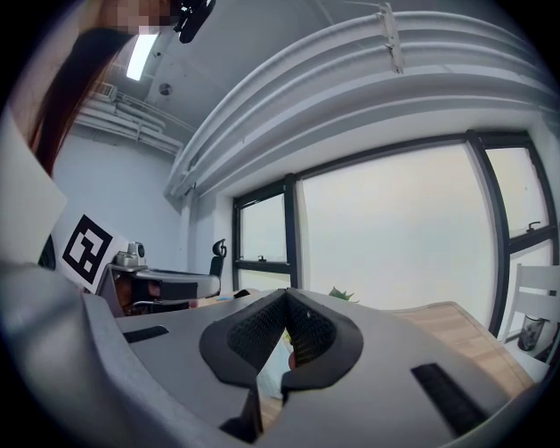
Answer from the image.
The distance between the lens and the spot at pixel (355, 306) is 7.0 centimetres.
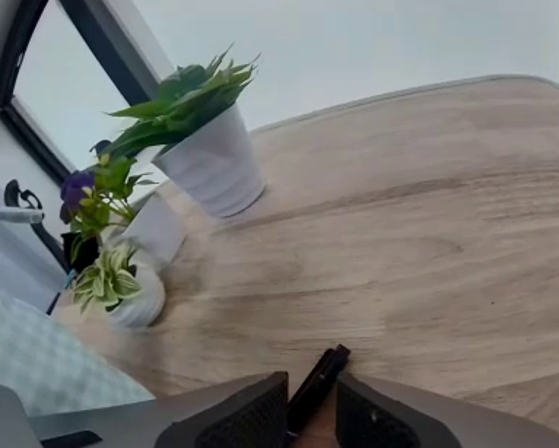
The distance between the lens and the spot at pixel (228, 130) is 20.4 centimetres.
